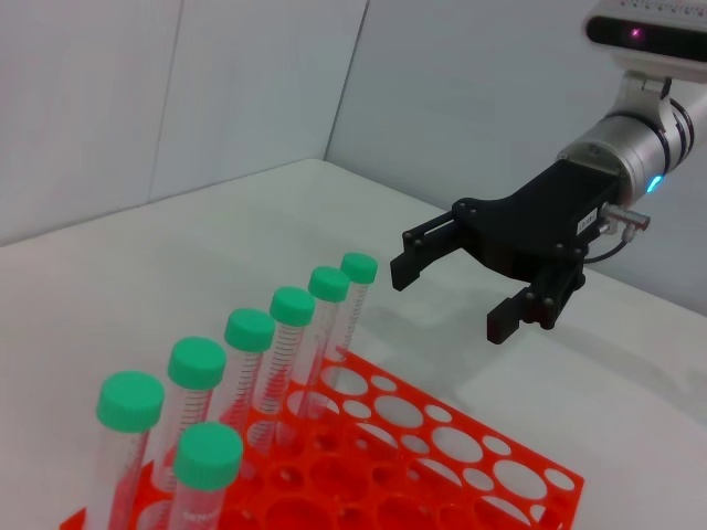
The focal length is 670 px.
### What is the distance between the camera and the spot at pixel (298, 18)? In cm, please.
74.2

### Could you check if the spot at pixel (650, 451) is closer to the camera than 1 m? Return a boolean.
True

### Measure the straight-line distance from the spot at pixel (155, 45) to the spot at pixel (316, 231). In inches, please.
9.7

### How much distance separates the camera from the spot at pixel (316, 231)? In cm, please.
71.1

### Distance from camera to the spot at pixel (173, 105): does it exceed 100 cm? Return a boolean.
False

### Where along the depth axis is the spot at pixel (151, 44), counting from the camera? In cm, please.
54.9

